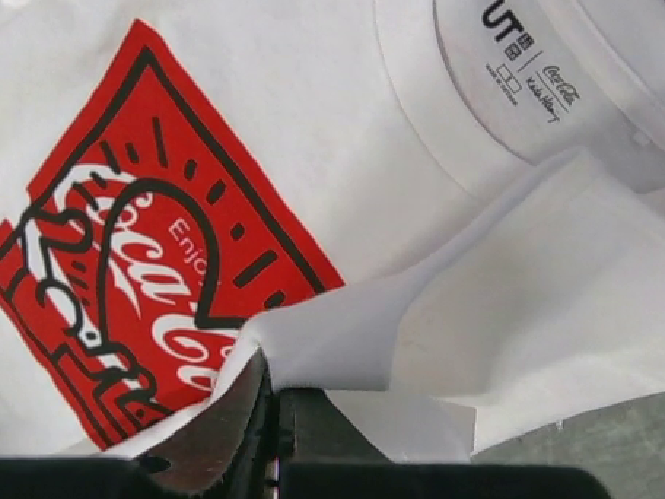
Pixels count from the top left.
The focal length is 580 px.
- Is pixel x=321, y=401 more than 6.2 cm from where the picture was taken?
A: Yes
B: No
- A: Yes
- In this picture, how far from the camera is pixel x=309, y=263?
A: 85.3 cm
B: 147.4 cm
C: 49.4 cm
D: 28.6 cm
- D: 28.6 cm
- Compute the depth of pixel x=185, y=432 in camera coordinates.
A: 2.2 cm
B: 8.6 cm
C: 3.5 cm
D: 5.5 cm
- B: 8.6 cm
- So how far away from us is pixel x=146, y=375 in this picture?
A: 16.8 cm
B: 170.5 cm
C: 78.8 cm
D: 36.4 cm
- D: 36.4 cm
- depth from camera for pixel x=330, y=492
A: 6.9 cm
B: 3.2 cm
C: 14.9 cm
D: 32.4 cm
- B: 3.2 cm
- how far between pixel x=515, y=298 and pixel x=94, y=333
A: 27.3 cm
B: 48.4 cm
- A: 27.3 cm
- Depth reading at pixel x=515, y=298?
A: 113.5 cm
B: 11.0 cm
C: 52.1 cm
D: 24.0 cm
- D: 24.0 cm
